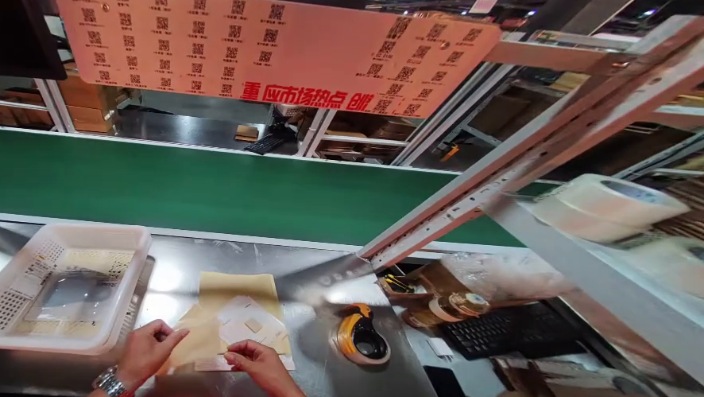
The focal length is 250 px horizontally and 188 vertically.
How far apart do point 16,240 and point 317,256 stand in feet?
3.92

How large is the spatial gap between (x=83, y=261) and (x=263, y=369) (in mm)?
617

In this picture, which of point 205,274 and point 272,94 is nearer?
point 272,94

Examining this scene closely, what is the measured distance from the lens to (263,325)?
614mm

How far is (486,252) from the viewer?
120.0 cm

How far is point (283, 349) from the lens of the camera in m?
0.62

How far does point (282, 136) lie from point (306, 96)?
1404 millimetres

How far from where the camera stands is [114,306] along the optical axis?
1.217 ft

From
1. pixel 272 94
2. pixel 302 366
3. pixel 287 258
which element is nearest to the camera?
pixel 272 94

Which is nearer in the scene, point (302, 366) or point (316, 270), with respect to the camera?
point (302, 366)

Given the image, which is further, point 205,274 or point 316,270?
point 316,270

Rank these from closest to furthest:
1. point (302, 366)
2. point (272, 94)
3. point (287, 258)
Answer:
point (272, 94) → point (302, 366) → point (287, 258)

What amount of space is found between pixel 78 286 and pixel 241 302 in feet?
1.53

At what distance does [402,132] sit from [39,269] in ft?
6.98

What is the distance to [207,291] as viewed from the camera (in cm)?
61.1

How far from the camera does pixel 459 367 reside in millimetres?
953

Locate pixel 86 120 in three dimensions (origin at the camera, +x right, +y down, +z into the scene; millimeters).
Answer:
(-1546, -712, 1098)

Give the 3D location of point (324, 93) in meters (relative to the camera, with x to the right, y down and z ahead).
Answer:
(-0.048, -0.230, 0.476)

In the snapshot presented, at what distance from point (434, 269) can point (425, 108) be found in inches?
31.34

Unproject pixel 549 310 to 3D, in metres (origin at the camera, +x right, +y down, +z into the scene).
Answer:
(0.679, 0.590, 1.428)

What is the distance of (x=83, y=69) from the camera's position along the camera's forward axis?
279mm

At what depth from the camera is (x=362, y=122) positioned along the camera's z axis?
2029 millimetres

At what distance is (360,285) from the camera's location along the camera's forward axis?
956 millimetres
